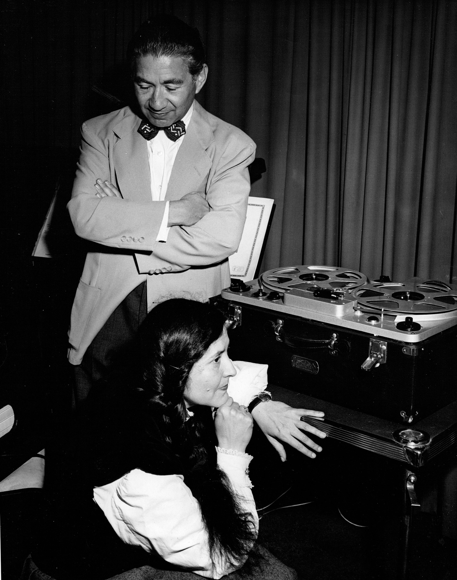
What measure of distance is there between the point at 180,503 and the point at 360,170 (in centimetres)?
169

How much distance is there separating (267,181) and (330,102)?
1.57 ft

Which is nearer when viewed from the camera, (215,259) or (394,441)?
(394,441)

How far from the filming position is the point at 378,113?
2.29 metres

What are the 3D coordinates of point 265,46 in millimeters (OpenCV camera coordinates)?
(175, -1147, 2609)

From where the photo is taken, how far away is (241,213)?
201 centimetres

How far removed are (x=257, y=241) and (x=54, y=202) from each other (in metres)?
1.04

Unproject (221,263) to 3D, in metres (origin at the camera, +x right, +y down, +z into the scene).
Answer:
(-0.03, -0.10, 2.15)

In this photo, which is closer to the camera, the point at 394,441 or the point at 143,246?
the point at 394,441

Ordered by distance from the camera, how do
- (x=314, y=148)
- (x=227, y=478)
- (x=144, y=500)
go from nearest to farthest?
(x=144, y=500) → (x=227, y=478) → (x=314, y=148)

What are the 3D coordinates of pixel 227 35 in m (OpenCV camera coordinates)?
(0.00, -1.26, 2.73)

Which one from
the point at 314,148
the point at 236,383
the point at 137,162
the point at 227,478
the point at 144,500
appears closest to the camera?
the point at 144,500

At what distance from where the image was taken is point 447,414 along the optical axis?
61.0 inches

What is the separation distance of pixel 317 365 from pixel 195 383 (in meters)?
0.43

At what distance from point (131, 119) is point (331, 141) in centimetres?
89

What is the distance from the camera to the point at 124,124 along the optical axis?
2.10m

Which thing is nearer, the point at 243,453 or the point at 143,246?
the point at 243,453

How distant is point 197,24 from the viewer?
2.83 metres

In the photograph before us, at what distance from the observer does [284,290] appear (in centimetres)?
174

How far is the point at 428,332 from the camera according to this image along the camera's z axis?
144 cm

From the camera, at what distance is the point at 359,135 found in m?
2.37

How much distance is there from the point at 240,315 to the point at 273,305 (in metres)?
0.15

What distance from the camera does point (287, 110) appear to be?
102 inches
